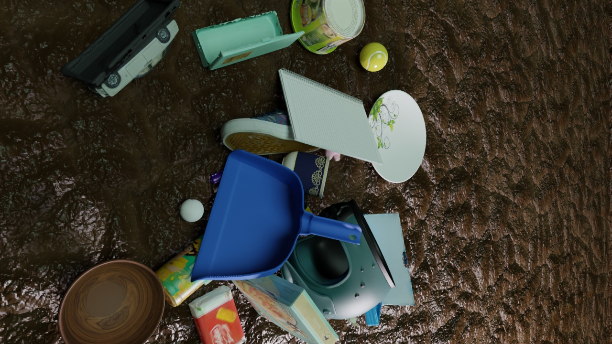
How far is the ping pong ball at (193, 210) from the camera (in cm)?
75.8
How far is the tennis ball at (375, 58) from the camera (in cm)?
101.6
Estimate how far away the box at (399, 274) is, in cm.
100.9
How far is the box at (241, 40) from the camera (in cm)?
79.4
